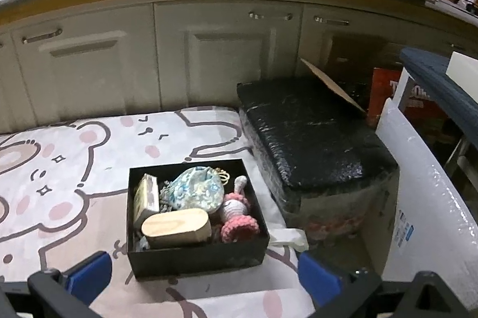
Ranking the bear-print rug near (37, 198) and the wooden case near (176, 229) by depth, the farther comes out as the bear-print rug.
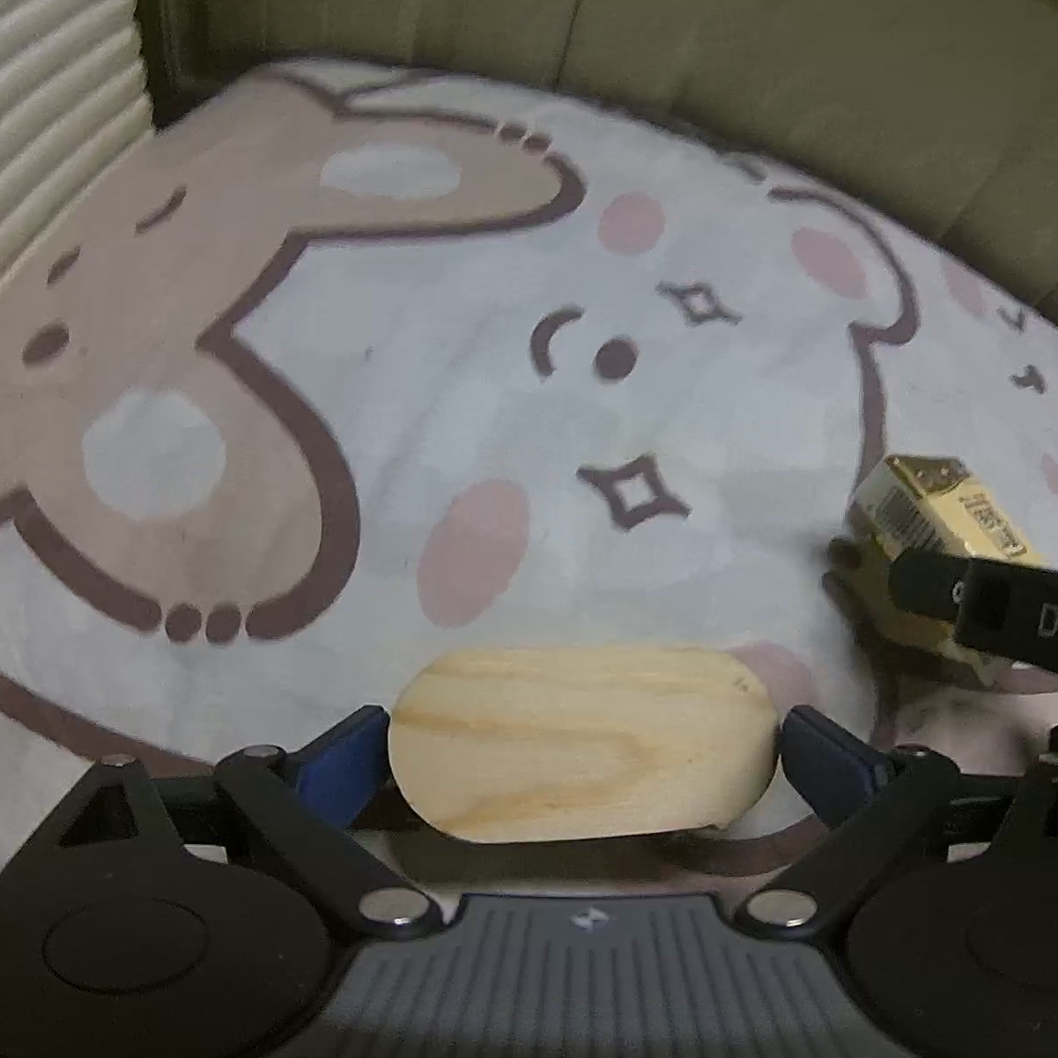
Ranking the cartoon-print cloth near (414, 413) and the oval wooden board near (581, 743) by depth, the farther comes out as the cartoon-print cloth.
